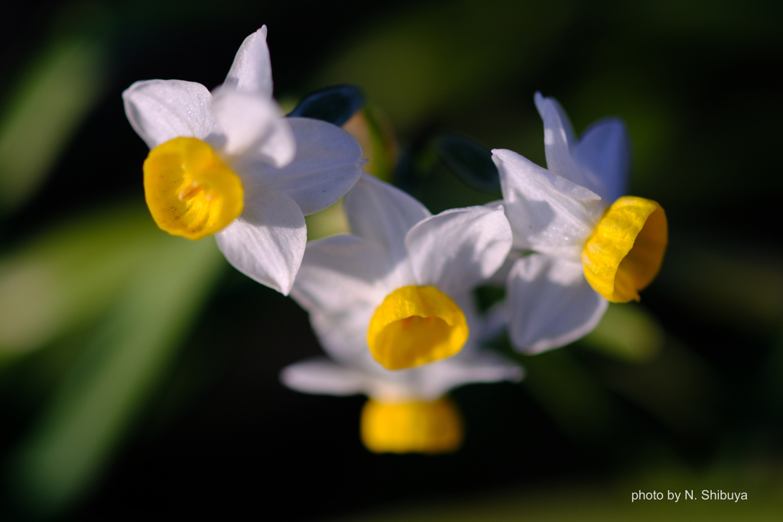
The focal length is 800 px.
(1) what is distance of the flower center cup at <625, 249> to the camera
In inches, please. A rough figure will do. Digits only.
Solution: 3
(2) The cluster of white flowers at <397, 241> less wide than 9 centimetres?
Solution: Yes
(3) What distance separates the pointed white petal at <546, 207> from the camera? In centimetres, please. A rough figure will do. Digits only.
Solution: 8
